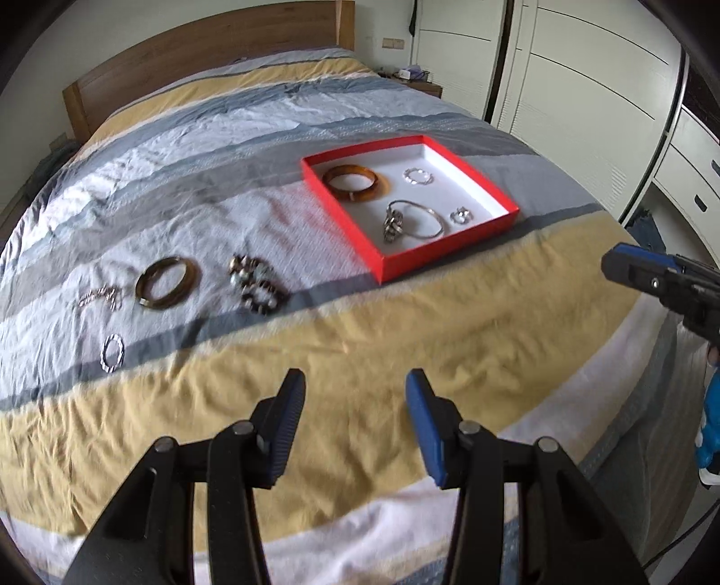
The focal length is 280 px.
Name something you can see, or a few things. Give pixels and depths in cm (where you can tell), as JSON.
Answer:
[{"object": "striped bed cover", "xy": [360, 333], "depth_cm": 22.9}, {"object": "silver chain", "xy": [104, 292]}, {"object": "amber bangle", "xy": [357, 182]}, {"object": "red tray", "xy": [427, 254], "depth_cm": 25.5}, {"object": "silver ring", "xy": [113, 353]}, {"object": "small beaded ring", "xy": [417, 176]}]

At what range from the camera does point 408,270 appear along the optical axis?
0.265 metres

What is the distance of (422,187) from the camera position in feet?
1.153

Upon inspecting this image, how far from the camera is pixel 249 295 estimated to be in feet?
0.799

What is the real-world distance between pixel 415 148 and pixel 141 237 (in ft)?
1.424

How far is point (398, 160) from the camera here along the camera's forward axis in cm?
38.7

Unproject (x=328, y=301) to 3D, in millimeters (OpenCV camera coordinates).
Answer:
(-25, -2, 247)

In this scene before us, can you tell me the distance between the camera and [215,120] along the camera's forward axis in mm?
589

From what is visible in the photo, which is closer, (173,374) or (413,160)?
(173,374)

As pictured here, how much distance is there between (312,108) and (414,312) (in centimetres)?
65.8

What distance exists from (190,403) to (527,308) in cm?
32.3

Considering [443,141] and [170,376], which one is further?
[443,141]

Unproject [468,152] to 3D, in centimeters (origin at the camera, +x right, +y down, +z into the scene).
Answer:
(21.0, -28.3, 43.4)

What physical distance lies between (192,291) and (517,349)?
319 millimetres

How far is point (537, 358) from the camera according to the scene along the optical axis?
0.217m

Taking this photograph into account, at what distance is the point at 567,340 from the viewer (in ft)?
0.740

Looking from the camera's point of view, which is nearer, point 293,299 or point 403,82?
point 293,299

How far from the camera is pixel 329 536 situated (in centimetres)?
13.6
